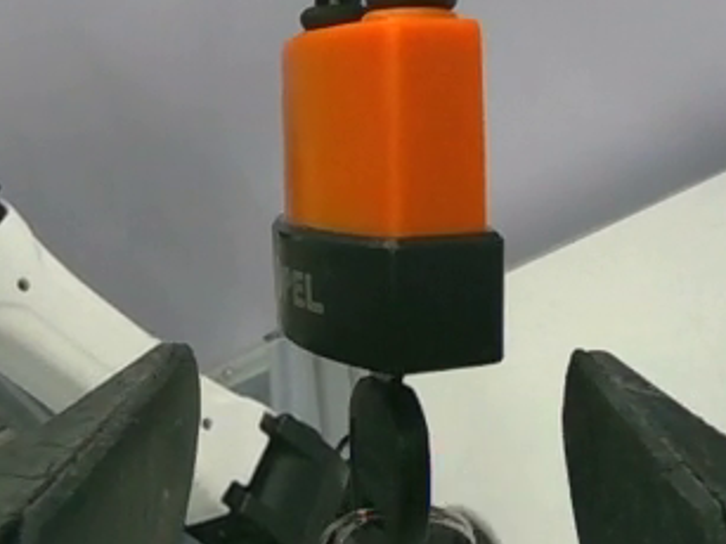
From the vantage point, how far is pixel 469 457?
706mm

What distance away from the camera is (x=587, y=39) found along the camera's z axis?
2.483ft

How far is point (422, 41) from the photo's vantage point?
0.382 ft

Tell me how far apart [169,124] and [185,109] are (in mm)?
18

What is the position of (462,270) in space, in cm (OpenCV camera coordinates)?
(1.1, 0.0, 11.8)

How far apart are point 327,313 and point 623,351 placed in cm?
61.5

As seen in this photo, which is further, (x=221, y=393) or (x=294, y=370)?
(x=294, y=370)

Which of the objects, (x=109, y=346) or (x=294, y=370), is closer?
(x=109, y=346)

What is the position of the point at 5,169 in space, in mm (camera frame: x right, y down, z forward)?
(-268, -78, 779)

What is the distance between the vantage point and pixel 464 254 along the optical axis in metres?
0.117

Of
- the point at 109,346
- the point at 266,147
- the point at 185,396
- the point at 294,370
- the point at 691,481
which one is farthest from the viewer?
the point at 294,370

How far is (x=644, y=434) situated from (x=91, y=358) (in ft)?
1.494

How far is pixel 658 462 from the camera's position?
0.098 metres

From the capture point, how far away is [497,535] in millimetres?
650

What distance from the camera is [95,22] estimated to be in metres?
0.717

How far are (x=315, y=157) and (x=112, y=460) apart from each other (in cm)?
4.3

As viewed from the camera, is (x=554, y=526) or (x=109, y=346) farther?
(x=554, y=526)

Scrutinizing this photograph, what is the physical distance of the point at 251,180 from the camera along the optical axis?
80.6 centimetres

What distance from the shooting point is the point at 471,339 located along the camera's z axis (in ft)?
0.389

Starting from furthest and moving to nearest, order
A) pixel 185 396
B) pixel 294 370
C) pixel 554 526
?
pixel 294 370, pixel 554 526, pixel 185 396

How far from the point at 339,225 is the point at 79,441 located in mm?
38

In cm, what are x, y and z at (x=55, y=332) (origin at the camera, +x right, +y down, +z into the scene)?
(-15.3, 3.0, 52.1)
